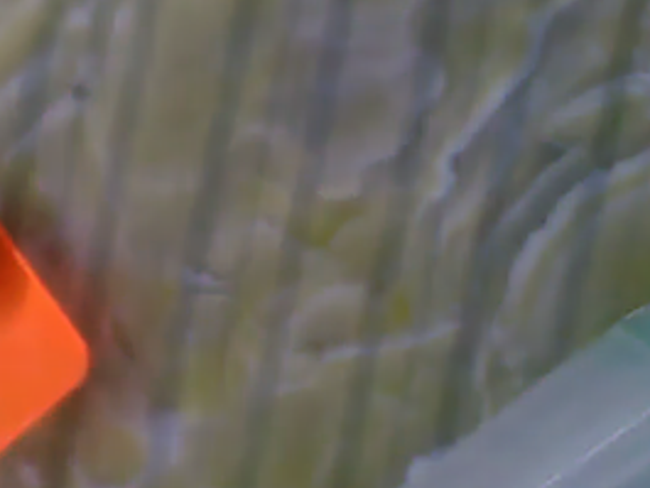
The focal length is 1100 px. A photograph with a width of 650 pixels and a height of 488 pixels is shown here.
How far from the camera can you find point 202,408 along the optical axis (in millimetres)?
469

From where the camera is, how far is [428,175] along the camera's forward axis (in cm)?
46.9

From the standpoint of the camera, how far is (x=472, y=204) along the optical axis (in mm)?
470

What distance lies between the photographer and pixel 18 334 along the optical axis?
0.439 metres

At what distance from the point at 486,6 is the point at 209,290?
0.546ft

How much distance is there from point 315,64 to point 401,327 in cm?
11.7

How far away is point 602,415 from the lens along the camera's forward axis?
0.411 m

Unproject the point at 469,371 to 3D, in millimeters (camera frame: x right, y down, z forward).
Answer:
(61, 54, 475)

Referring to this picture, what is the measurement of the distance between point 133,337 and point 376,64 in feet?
0.504

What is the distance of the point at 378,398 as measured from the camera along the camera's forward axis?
0.473 metres

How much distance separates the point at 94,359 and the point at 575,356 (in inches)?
8.01

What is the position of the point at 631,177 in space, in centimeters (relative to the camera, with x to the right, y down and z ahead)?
(12.9, -2.8, 47.4)

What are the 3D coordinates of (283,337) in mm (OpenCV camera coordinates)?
(-18, 40, 470)

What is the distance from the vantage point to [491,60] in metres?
0.467

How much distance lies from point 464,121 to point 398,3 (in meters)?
0.057

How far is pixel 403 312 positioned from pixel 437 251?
0.098ft

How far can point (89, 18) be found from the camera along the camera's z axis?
0.456 meters

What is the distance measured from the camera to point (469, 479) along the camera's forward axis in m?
0.441
